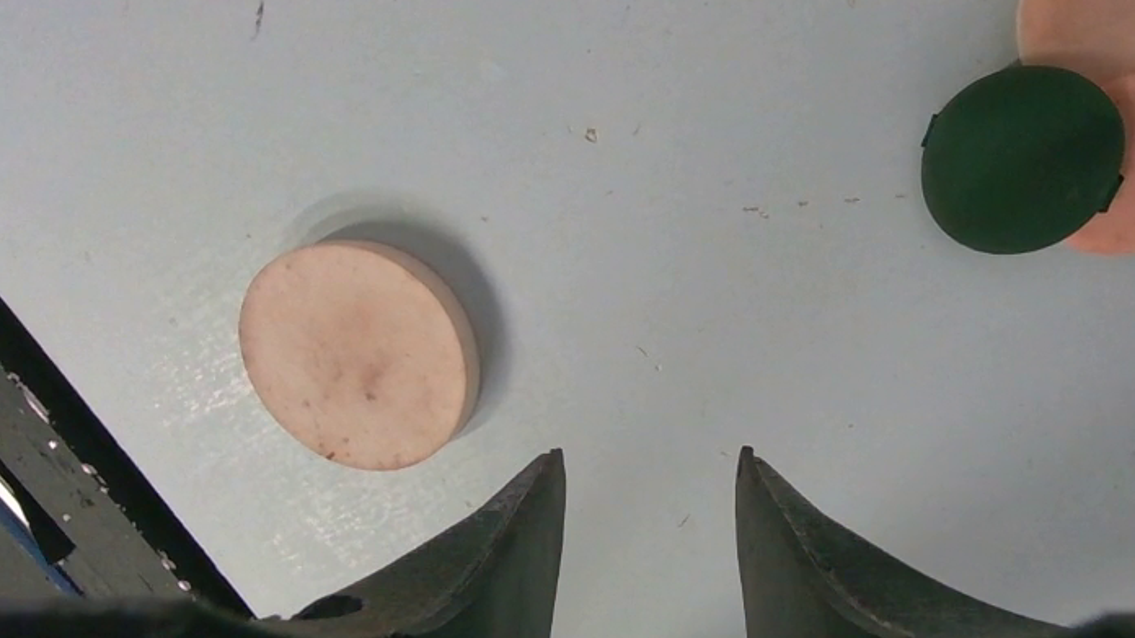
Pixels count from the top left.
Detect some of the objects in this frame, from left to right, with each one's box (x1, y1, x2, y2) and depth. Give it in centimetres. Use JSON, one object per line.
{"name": "beige round disc", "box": [240, 241, 479, 470], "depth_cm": 25.2}
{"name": "dark green round lid", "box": [921, 67, 1125, 255], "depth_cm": 19.5}

